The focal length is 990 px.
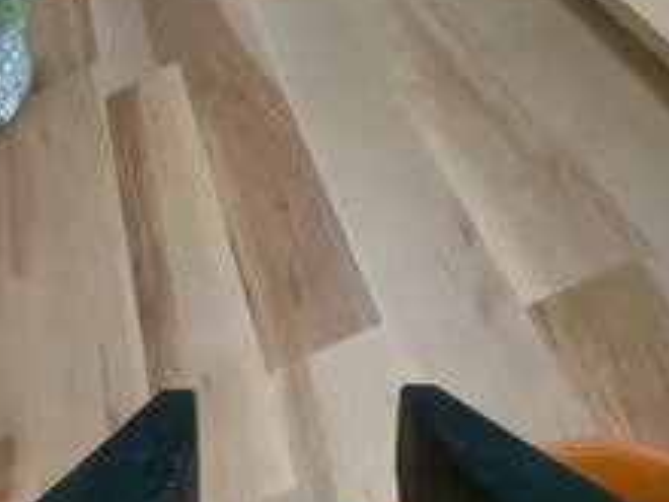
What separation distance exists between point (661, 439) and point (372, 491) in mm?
83

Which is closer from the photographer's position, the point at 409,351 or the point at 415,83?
the point at 409,351

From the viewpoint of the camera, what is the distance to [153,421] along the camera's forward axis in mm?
94

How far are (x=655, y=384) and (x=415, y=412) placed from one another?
21.3 centimetres

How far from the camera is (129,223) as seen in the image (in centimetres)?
43.7

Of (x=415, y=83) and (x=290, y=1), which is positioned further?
(x=290, y=1)

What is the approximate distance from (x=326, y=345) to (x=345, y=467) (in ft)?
0.17

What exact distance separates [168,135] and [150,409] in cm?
39.0

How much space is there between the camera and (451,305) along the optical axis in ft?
1.12

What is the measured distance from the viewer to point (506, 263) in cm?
34.8

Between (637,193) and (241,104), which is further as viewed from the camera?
(241,104)

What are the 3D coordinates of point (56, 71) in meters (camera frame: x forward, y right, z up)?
(0.559, -0.162, 0.104)

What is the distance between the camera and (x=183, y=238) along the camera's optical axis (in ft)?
1.37

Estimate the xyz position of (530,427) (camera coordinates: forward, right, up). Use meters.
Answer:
(0.301, 0.057, -0.052)

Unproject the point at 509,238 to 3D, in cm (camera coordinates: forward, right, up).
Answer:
(35.6, 5.9, 0.4)

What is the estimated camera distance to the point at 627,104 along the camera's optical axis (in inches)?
15.04

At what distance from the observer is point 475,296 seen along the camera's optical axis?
34.2 cm

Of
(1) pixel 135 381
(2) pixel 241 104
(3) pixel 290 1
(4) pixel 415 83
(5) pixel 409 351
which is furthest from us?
(3) pixel 290 1

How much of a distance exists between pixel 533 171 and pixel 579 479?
297mm

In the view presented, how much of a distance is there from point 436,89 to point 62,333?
0.19 m

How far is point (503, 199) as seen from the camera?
369 millimetres

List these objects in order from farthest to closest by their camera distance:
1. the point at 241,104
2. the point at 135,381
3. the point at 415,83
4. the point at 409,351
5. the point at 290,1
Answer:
1. the point at 290,1
2. the point at 241,104
3. the point at 415,83
4. the point at 135,381
5. the point at 409,351

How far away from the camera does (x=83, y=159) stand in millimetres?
484
